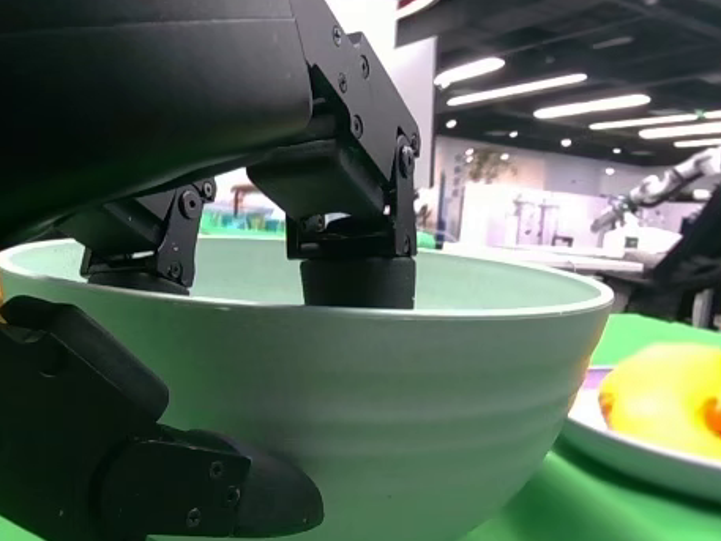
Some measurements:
How far away from the viewer does the bowl near column 440, row 398 sit? Answer: The camera is 4.4 in from the bowl near column 440, row 398.
ok so point column 552, row 139 and point column 606, row 459, which one is further away from the camera in this shot Answer: Point column 552, row 139, by depth.
Say how far the bowl near column 440, row 398 is from point column 552, row 139. Answer: Estimated: 265.7 in.
what is distance of point column 352, row 19 to the camera Answer: It's 103.0 in away.
Determine the distance from point column 328, row 267 to point column 606, row 459. Answer: Around 9.4 in.
From this vantage point, how far off is point column 649, row 227? Answer: Depth: 127.6 in.
depth from camera for point column 404, row 90 Answer: Somewhere near 62.0 in.
